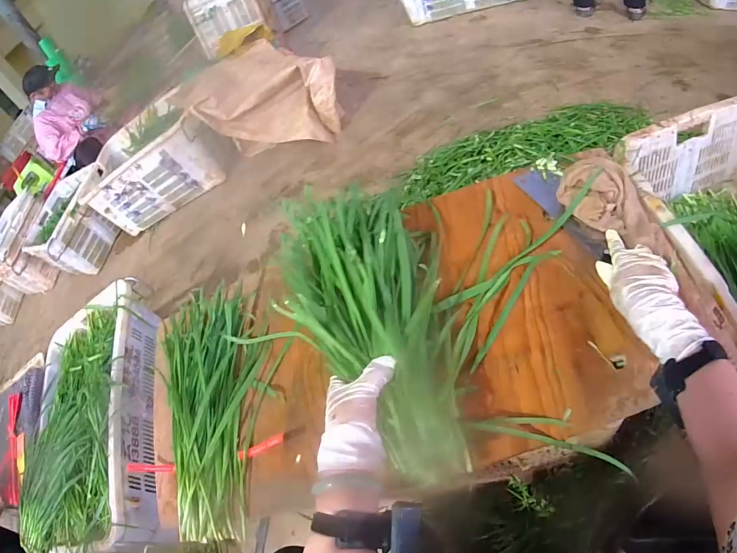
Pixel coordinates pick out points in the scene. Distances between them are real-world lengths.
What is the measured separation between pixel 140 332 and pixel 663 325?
107.0cm

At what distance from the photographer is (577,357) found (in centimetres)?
44.0

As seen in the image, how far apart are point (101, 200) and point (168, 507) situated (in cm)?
145.5

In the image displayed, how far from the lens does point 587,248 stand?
0.497 metres

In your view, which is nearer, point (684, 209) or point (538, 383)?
point (538, 383)

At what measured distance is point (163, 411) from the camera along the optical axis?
25.41 inches

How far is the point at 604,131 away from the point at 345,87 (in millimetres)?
1083

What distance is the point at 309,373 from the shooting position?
56.8cm

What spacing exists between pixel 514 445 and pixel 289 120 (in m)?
1.340

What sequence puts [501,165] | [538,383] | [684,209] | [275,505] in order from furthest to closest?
1. [501,165]
2. [684,209]
3. [275,505]
4. [538,383]

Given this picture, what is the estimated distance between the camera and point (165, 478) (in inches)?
22.96

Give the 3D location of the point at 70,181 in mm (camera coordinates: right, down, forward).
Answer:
(-1785, -608, 1967)

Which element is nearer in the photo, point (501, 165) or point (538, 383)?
point (538, 383)

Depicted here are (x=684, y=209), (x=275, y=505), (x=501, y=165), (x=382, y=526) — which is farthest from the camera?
(x=501, y=165)

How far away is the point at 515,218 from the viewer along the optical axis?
0.566 metres

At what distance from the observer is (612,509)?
54.6cm

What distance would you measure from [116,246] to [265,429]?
1.722 metres

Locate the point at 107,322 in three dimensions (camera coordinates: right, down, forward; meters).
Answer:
(-0.711, 0.098, 0.960)

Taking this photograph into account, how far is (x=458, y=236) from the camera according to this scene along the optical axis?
1.925ft

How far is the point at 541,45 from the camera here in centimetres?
139.8

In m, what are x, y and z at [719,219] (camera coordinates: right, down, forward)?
(0.763, -0.156, 0.678)

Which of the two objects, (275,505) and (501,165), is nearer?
(275,505)

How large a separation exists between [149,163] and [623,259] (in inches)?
63.21
